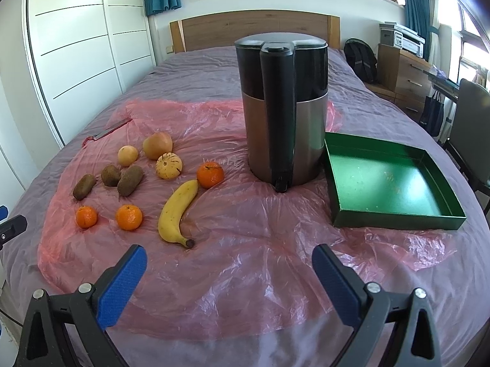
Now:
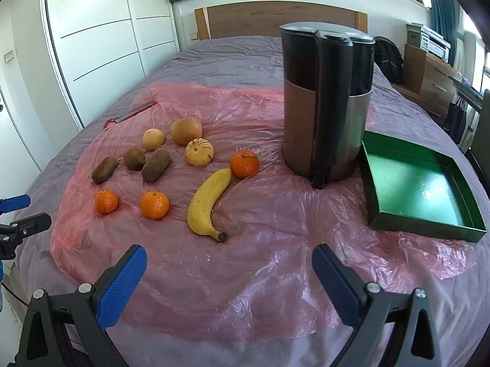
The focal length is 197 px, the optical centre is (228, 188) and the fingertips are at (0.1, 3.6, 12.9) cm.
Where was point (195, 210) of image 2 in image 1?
[164, 220]
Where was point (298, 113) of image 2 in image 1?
[256, 122]
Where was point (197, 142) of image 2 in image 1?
[166, 156]
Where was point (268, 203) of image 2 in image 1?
[231, 210]
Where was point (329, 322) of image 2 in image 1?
[295, 318]
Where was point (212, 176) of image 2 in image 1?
[180, 188]
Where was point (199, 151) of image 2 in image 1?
[168, 165]
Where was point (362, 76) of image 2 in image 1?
[315, 81]
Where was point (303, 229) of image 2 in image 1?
[265, 232]
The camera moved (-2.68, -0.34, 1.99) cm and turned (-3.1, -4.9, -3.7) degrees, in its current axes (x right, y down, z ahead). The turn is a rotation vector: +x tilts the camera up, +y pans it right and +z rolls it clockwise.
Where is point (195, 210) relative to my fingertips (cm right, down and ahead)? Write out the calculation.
In image 1: (164, 220)
Lens distortion: too large to triangulate
Depth by eye ≈ 26.0 cm
Right of the camera = (x − centre x) × depth / focal length = (195 − 228) × 26.0 / 197 = -4.4 cm
Down from the camera = (y − centre y) × depth / focal length = (210 − 188) × 26.0 / 197 = 2.9 cm
Offset = (right, down, depth) − fingertips = (-4.4, 2.9, 26.0) − (0.1, 3.6, 12.9) = (-4.5, -0.7, 13.1) cm
Between the fingers? no
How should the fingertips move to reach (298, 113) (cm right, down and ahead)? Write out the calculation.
In image 1: (256, 122)
Lens distortion: too large to triangulate
Depth by eye ≈ 24.8 cm
Right of the camera ≈ 9.7 cm
Down from the camera ≈ -10.4 cm
Offset = (right, down, depth) − fingertips = (9.7, -10.4, 24.8) − (0.1, 3.6, 12.9) = (9.6, -14.0, 11.9) cm
Between the fingers? no
